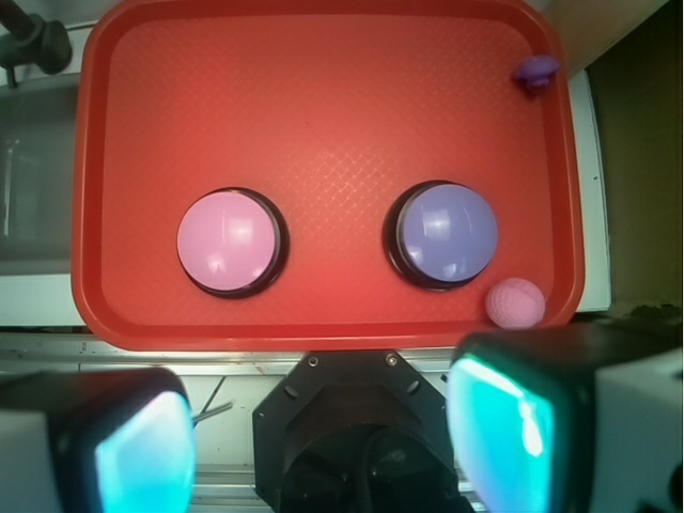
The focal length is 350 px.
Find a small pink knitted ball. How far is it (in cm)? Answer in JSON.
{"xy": [514, 304], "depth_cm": 25.7}
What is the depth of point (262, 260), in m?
0.258
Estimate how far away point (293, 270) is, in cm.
28.8
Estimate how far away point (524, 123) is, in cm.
29.3
